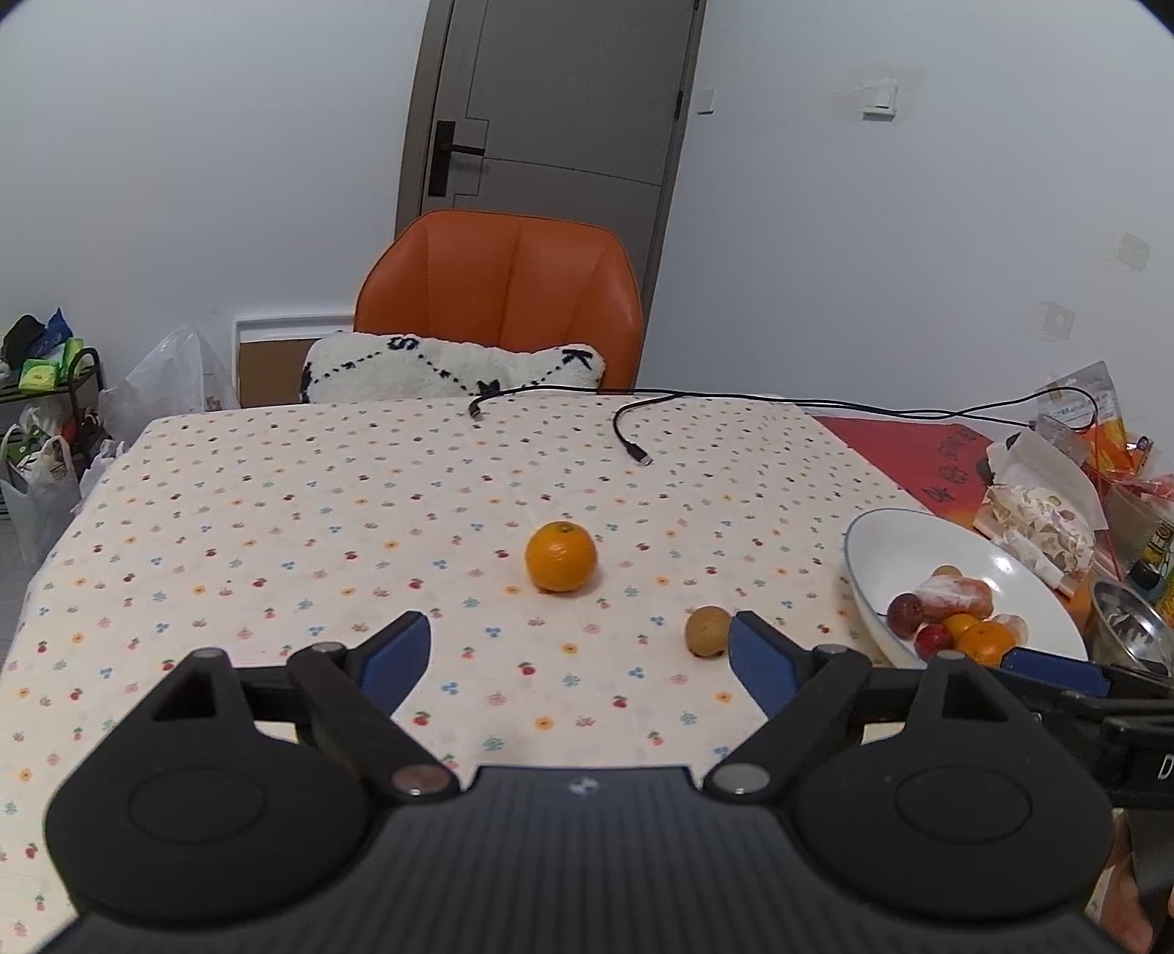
What does the small orange @ (560, 555) measure across, in centimeters? Round it. Tell me briefly.
Answer:
The width across the small orange @ (560, 555) works out to 4cm.
Tell me the distance from the viewpoint to the small orange @ (560, 555). Measure in centimeters. Round it. Tell me briefly.
Answer:
The small orange @ (560, 555) appears at a camera distance of 29cm.
The white plate @ (894, 551) is how far from the camera, in centimeters? Round it. Tell me briefly.
Answer:
The camera is separated from the white plate @ (894, 551) by 35cm.
depth from camera for the small brown longan @ (706, 627)
Measure in centimeters. Round it. Tell me briefly.
Answer:
Seen from the camera, the small brown longan @ (706, 627) lies at a depth of 27cm.
